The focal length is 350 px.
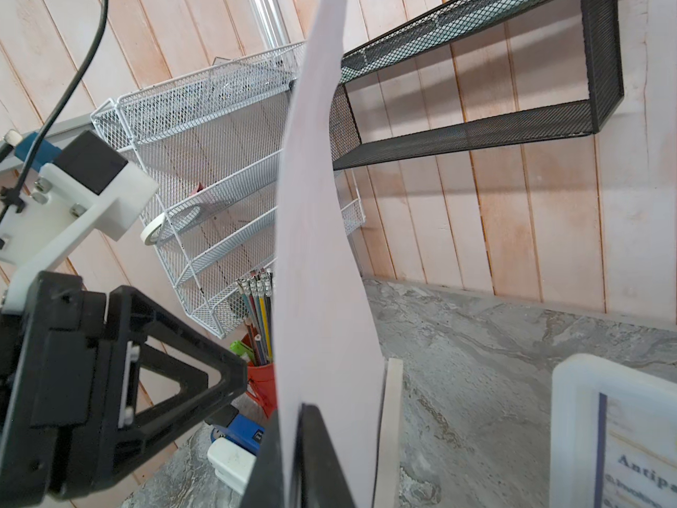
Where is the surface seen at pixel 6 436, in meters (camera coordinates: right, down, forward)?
(-0.099, 0.051, 0.097)

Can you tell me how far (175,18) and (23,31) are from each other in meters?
0.212

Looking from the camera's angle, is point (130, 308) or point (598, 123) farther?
point (598, 123)

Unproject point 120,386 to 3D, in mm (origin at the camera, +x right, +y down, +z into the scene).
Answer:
(-82, 46, 125)

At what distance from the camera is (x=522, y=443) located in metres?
0.387

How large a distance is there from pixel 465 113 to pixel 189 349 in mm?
492

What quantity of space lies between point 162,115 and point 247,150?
0.216 metres

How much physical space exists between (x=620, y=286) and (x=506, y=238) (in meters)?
0.139

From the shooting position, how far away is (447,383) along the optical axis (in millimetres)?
475

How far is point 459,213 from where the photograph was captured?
0.599m

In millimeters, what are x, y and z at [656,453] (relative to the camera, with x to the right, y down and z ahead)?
(129, 75, 167)

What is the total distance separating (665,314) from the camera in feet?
1.586

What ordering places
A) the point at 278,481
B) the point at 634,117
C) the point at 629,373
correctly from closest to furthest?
the point at 278,481 → the point at 629,373 → the point at 634,117

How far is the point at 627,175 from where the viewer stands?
17.32 inches

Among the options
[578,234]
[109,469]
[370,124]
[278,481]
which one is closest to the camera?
[278,481]

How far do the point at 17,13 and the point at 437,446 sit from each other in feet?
2.327

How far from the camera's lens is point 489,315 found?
55.5 centimetres

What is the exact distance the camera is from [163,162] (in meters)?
0.494

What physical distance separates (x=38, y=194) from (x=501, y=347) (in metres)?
0.514

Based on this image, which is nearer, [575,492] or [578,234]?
[575,492]

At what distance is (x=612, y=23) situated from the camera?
0.341 meters

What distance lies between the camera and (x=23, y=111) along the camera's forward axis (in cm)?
40.1

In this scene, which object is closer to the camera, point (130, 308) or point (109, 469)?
point (109, 469)
